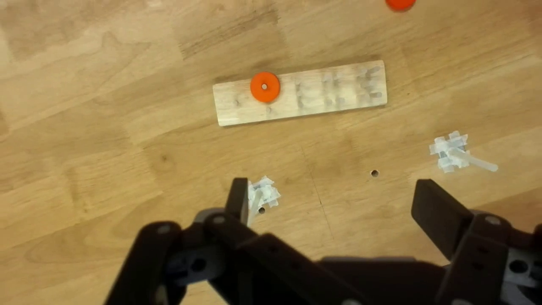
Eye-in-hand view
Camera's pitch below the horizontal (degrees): 82 deg
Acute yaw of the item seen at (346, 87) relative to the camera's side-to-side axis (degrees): 8 deg
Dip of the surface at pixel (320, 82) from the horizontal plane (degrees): 4 deg
